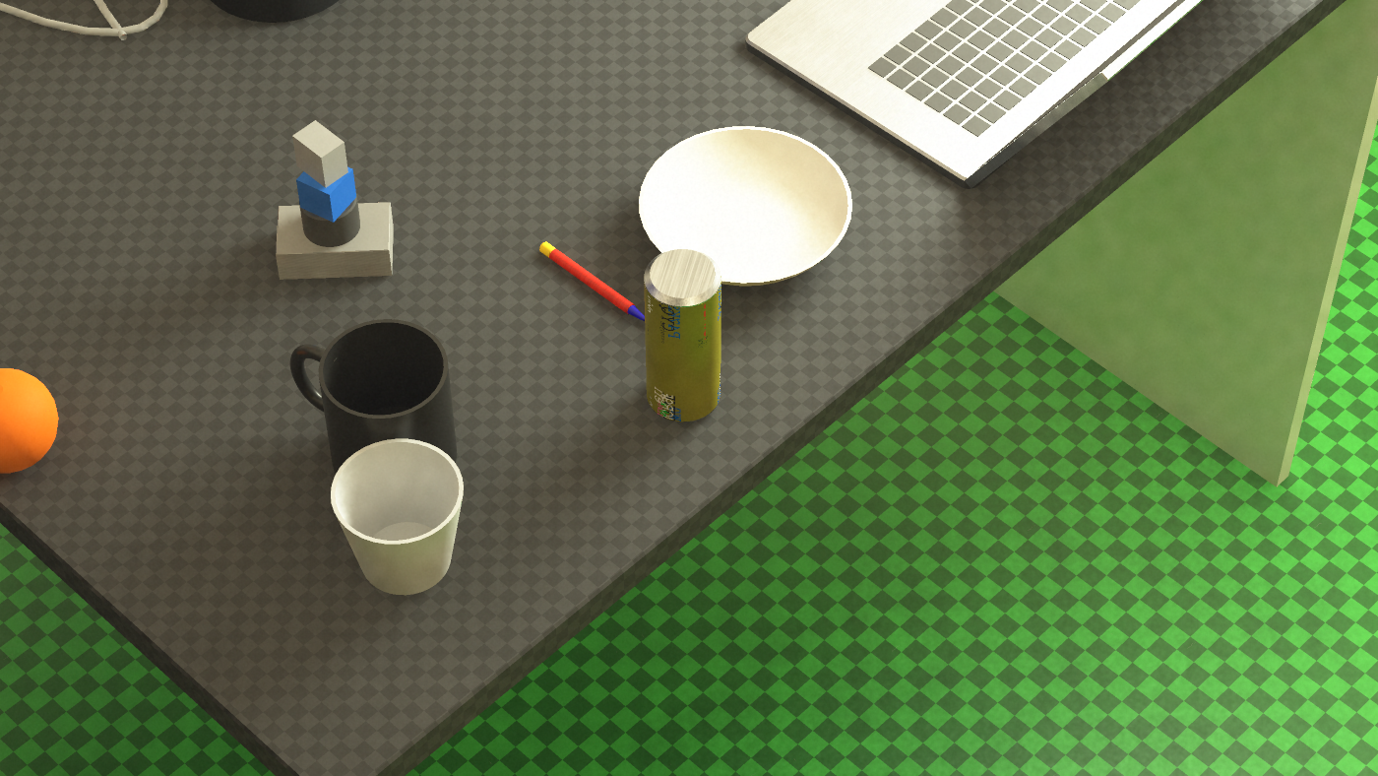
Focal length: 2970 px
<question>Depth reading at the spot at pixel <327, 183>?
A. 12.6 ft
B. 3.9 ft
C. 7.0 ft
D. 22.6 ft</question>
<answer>C</answer>
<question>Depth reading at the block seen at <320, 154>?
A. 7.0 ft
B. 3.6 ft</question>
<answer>A</answer>
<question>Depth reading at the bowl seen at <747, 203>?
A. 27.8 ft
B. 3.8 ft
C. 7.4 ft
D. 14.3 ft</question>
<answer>C</answer>
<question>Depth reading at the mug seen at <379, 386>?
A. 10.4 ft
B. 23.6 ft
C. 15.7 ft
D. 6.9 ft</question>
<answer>D</answer>
